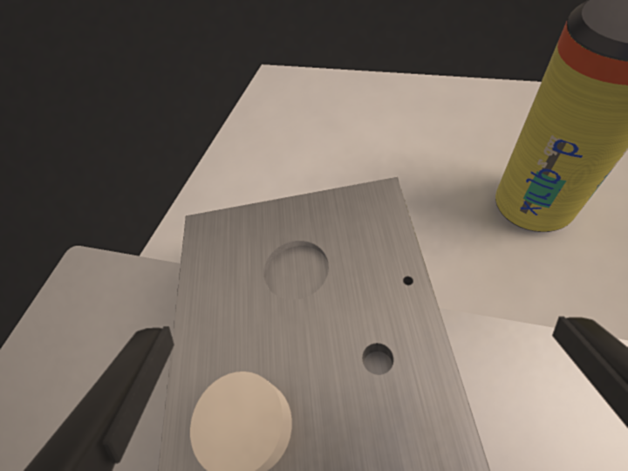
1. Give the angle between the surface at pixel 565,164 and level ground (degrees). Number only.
90
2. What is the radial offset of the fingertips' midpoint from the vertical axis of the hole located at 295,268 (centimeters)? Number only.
6.7
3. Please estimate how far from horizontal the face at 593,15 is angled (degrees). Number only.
0
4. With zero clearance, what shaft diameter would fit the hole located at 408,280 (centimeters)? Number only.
0.5
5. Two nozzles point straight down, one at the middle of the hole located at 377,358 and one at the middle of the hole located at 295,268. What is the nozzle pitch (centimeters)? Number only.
6.0
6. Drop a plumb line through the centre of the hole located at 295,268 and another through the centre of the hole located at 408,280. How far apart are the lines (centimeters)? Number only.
5.7
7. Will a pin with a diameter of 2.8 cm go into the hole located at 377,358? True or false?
False
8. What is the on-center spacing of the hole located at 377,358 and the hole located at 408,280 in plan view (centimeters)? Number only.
4.0
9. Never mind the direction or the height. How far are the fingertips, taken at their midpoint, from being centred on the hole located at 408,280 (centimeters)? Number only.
5.3
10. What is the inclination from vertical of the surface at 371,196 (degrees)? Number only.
90
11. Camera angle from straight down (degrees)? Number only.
34
